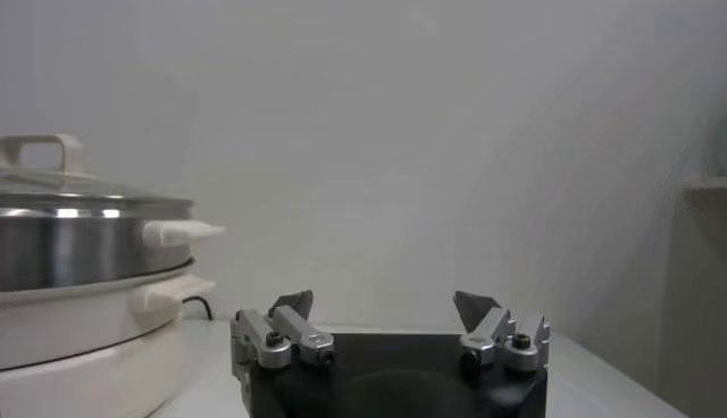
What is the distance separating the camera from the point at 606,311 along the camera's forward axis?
69.2 centimetres

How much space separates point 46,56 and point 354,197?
65.8 centimetres

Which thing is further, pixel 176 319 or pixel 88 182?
pixel 176 319

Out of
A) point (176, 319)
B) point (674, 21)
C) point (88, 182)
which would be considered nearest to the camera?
point (88, 182)

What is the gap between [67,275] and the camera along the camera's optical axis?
0.934ft

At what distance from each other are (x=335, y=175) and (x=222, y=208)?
22.5 centimetres

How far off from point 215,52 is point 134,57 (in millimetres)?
159

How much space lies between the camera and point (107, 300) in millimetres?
310

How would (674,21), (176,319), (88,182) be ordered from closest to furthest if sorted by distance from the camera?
(88,182) < (176,319) < (674,21)

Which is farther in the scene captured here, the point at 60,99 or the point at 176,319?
the point at 60,99

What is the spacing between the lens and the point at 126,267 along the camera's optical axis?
1.044 feet

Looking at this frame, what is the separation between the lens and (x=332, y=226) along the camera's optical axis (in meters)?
0.695

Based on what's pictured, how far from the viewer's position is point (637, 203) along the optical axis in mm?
687

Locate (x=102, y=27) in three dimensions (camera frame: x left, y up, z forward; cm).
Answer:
(50.8, 35.1, 70.7)

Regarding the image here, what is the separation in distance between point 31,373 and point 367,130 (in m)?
0.555

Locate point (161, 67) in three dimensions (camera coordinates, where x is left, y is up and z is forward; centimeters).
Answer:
(39.3, 27.3, 70.4)

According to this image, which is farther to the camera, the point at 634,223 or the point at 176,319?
the point at 634,223

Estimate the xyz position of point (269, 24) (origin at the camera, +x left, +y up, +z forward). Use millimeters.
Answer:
(183, 348, 692)

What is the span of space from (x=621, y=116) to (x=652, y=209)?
0.182 m

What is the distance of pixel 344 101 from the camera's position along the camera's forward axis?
69.0 centimetres

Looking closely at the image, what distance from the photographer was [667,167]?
2.236 ft

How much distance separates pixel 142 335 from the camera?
344mm

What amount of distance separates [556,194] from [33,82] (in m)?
1.024
